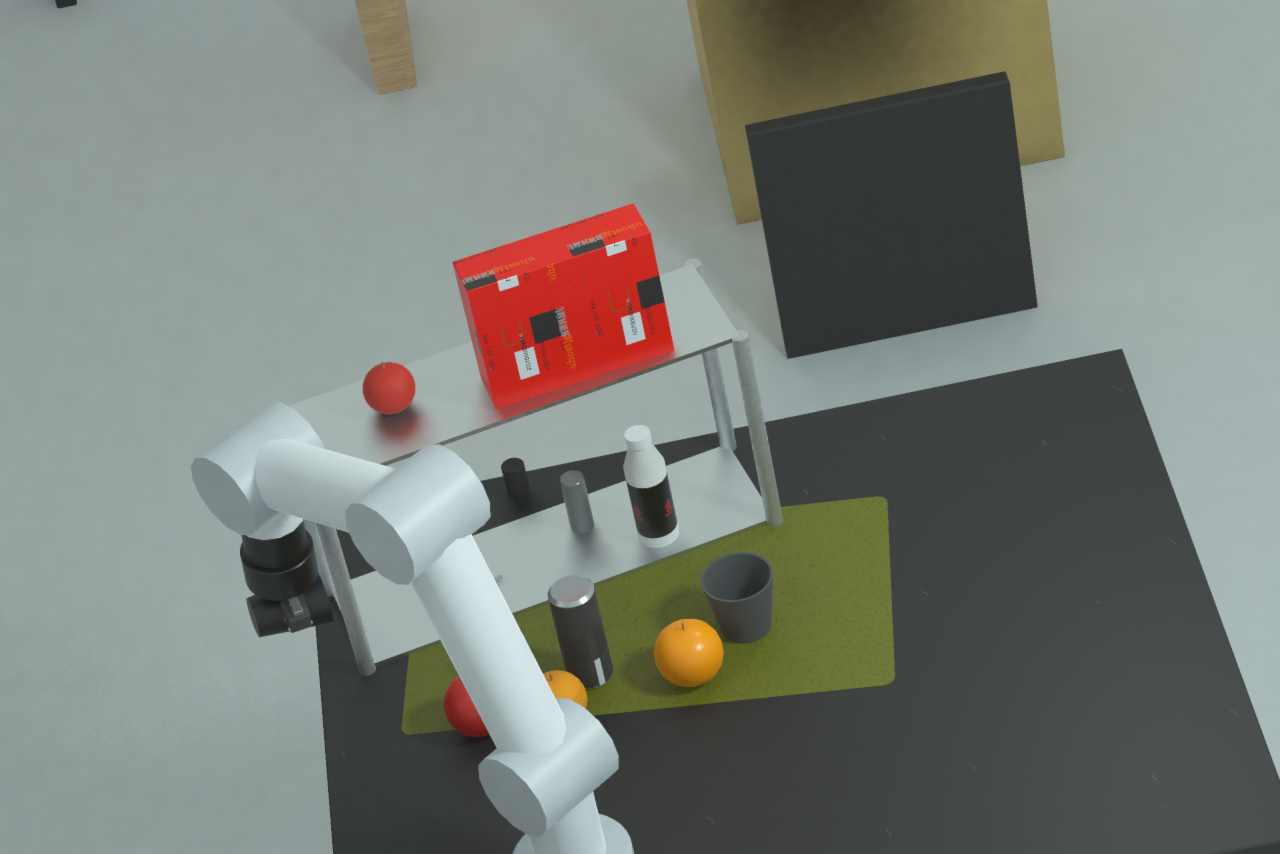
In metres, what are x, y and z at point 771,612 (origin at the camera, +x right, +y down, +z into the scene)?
(0.149, 0.211, 4.263)

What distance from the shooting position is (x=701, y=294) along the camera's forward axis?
4315 millimetres

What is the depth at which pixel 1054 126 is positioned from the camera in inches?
252.83

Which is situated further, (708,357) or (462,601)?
(708,357)

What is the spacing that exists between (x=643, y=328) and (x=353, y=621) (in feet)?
1.55

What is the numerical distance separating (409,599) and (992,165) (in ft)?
6.14

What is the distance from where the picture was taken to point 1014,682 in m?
4.14

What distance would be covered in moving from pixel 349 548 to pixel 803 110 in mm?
2049

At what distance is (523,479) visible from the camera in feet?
14.81

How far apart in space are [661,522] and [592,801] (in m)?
0.53

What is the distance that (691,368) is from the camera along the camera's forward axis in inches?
243.65

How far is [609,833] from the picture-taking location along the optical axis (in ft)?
13.19

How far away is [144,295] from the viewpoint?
260.01 inches

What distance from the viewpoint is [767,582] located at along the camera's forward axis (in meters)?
4.26

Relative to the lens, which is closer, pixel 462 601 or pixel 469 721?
pixel 462 601

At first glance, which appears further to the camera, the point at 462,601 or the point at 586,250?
the point at 586,250

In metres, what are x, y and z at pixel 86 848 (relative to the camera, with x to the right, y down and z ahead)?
(-0.818, 0.623, 5.548)
